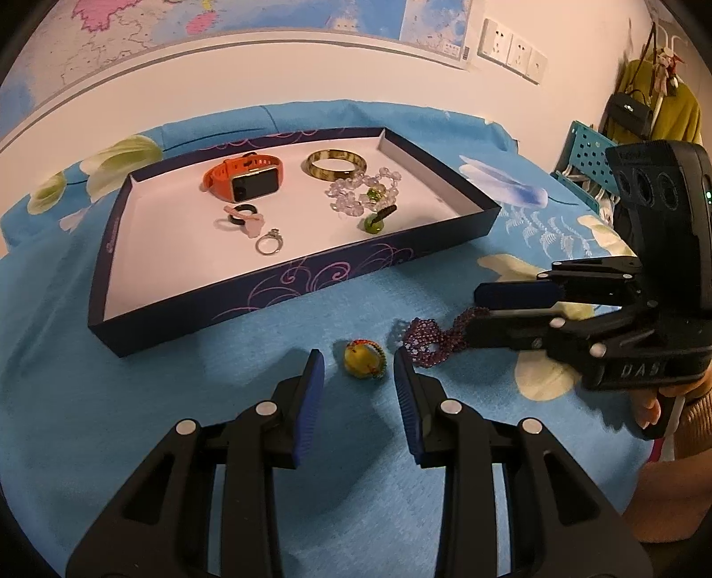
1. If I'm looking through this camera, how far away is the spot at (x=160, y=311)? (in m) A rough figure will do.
0.11
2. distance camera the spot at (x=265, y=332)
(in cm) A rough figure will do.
14
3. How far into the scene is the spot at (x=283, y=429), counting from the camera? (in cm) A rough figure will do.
7
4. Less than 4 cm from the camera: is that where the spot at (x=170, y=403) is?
No
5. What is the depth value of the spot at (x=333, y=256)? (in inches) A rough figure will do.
6
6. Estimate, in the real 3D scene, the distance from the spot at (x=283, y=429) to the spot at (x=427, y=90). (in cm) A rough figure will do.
50
